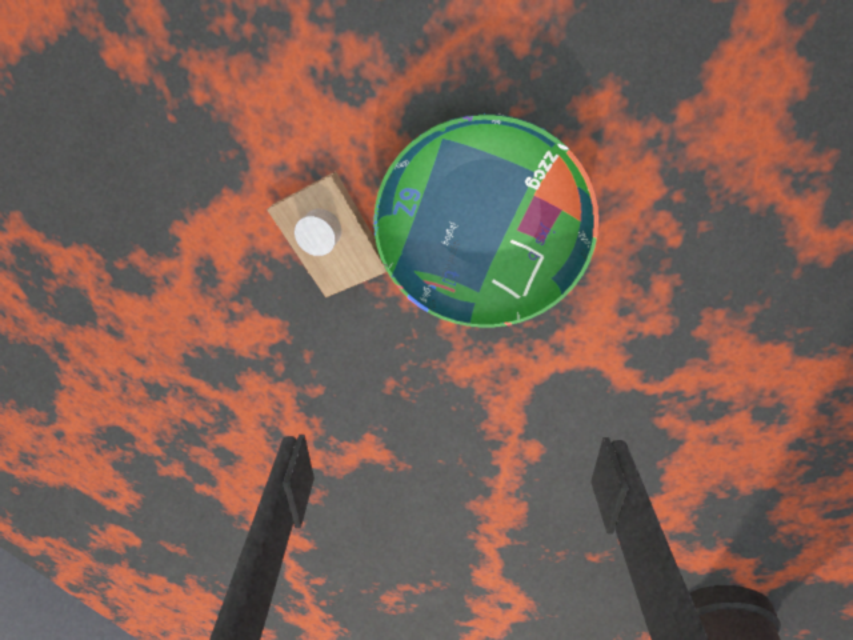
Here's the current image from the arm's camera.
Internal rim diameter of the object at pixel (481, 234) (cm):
12.8 centimetres
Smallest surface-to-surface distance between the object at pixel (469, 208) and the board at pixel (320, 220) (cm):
1.7 centimetres
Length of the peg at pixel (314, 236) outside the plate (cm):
1.5 centimetres
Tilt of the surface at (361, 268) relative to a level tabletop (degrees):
0°
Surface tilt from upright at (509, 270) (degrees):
65°
